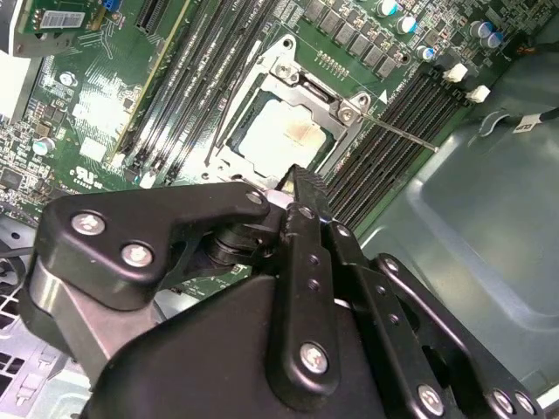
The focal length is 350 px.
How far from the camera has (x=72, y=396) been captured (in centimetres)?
19.6

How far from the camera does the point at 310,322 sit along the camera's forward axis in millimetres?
73

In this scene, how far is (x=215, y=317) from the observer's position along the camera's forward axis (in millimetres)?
72

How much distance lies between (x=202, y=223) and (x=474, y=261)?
0.142m

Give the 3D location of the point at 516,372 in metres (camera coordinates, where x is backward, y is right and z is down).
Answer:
(-0.130, 0.091, 0.063)

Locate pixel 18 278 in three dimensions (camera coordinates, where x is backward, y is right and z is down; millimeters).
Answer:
(-236, -179, 50)

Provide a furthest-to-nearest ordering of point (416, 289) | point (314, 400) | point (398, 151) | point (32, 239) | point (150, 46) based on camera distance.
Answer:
point (32, 239)
point (398, 151)
point (150, 46)
point (416, 289)
point (314, 400)

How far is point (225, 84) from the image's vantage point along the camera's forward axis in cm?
20.1

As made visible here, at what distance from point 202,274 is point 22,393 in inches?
7.73

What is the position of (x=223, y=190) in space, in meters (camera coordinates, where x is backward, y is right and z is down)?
(-0.111, -0.018, -0.005)

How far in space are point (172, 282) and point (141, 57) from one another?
14.9cm

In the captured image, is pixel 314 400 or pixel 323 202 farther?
pixel 323 202

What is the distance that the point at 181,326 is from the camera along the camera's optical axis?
67 mm

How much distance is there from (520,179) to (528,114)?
3.9 cm

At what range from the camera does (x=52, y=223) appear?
68 mm

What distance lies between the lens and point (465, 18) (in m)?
0.195

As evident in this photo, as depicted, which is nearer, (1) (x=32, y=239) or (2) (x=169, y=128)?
(2) (x=169, y=128)

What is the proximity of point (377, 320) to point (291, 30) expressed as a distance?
16.7 centimetres

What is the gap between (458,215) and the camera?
0.195m

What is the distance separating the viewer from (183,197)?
0.098 meters

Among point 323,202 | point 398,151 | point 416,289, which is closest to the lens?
point 416,289

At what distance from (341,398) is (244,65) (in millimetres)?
179

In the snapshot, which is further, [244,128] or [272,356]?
[244,128]
